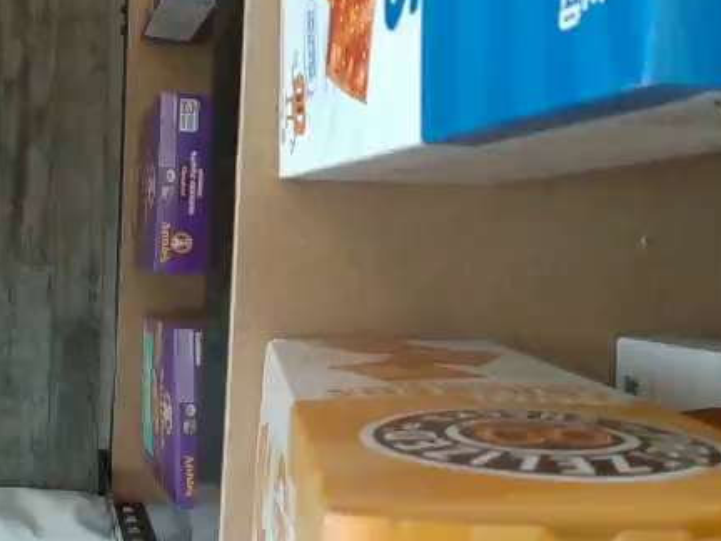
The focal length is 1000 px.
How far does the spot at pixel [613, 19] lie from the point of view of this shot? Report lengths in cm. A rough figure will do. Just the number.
13
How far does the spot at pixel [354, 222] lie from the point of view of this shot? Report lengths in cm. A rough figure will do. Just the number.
33
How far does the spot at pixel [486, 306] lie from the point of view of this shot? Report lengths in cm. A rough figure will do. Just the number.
35
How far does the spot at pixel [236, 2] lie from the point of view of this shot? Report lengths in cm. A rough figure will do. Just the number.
34
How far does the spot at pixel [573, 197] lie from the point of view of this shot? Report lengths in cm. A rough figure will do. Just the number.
35
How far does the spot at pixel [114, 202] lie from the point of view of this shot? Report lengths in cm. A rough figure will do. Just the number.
102
